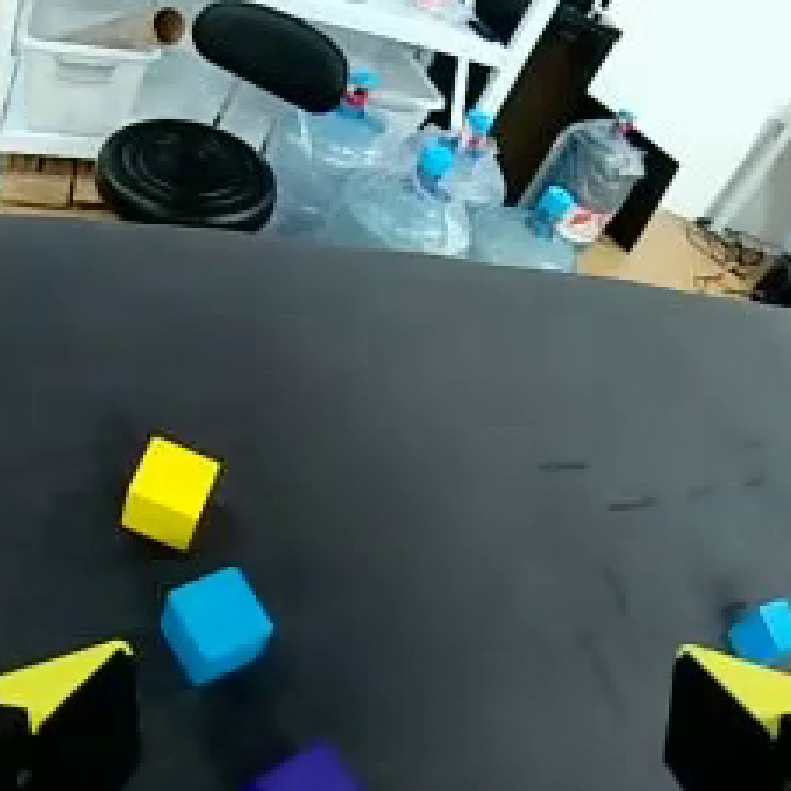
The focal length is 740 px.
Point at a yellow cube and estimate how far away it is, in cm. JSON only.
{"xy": [169, 491], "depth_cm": 27.6}
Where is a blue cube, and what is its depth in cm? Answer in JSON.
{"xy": [215, 624], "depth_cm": 24.7}
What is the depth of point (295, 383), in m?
0.385
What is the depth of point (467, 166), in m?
1.443
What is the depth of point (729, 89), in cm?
230.9
